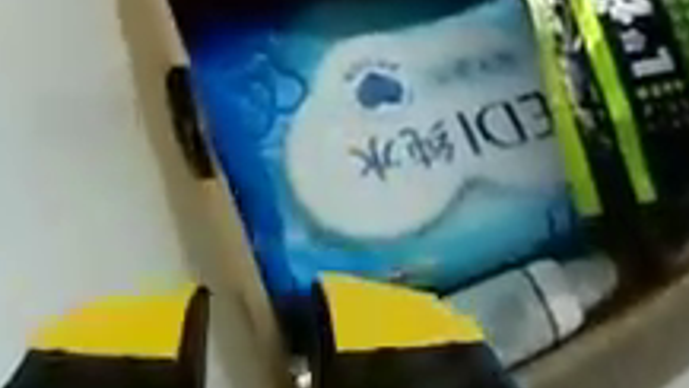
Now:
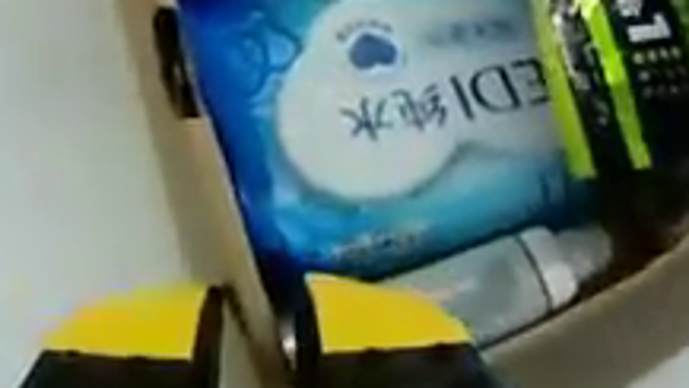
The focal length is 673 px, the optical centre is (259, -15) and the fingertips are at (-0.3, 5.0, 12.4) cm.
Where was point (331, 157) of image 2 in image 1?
[341, 197]
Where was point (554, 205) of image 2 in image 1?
[559, 236]
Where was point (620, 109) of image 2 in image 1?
[624, 144]
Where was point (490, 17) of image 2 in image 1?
[494, 51]
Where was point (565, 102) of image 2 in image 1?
[570, 137]
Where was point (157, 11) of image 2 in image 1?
[169, 68]
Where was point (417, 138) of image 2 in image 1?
[425, 175]
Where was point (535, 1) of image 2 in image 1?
[539, 38]
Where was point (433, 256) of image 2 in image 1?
[442, 290]
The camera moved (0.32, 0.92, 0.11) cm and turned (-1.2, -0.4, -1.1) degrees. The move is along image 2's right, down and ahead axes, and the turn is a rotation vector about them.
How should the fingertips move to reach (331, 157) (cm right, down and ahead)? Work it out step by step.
Match in image 1: (341, 197)
Lens distortion: too large to triangulate
Depth by eye ≈ 19.4 cm
Right of the camera ≈ 2.2 cm
Down from the camera ≈ 5.1 cm
Offset = (right, down, depth) − fingertips = (2.2, 5.1, 19.4) − (-0.3, 5.0, 12.4) = (2.5, 0.1, 7.0) cm
Is that point where the fingertips would close? no
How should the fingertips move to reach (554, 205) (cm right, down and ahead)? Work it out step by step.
Match in image 1: (559, 236)
Lens distortion: too large to triangulate
Depth by eye ≈ 18.6 cm
Right of the camera ≈ 9.1 cm
Down from the camera ≈ 6.8 cm
Offset = (right, down, depth) − fingertips = (9.1, 6.8, 18.6) − (-0.3, 5.0, 12.4) = (9.4, 1.8, 6.2) cm
Is that point where the fingertips would close? no
